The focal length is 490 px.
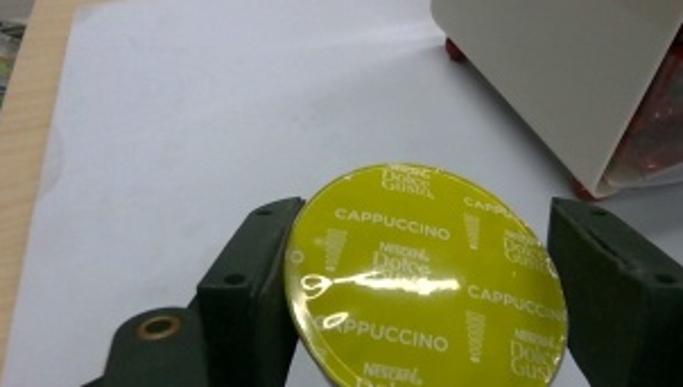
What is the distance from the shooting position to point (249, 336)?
70mm

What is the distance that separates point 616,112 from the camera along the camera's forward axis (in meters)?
0.165

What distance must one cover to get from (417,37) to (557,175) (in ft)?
0.455

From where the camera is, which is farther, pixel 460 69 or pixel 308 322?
pixel 460 69

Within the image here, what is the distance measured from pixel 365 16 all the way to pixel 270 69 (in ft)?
0.284

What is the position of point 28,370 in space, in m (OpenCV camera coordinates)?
(-0.102, 0.058, 0.168)

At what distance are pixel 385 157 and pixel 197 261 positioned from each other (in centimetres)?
9.6

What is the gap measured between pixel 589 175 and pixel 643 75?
0.155 feet

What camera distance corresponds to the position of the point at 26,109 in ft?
0.988

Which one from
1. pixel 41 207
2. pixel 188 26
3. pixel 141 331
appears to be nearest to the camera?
pixel 141 331

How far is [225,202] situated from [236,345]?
0.150 meters

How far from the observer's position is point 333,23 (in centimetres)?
32.6

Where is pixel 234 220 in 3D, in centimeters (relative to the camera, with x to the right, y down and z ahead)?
(-4.4, 1.1, 20.9)

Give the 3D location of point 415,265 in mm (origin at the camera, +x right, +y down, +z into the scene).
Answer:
(13, 13, 85)

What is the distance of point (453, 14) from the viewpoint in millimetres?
259

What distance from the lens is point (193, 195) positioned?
0.720 ft

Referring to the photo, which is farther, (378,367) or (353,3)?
(353,3)

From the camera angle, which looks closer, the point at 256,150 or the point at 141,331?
the point at 141,331

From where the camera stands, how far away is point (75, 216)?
0.701 ft

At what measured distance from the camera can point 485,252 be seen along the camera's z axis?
0.089 metres

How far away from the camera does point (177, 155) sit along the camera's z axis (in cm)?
23.9

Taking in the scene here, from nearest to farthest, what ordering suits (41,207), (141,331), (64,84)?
1. (141,331)
2. (41,207)
3. (64,84)

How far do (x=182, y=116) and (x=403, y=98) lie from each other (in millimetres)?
116
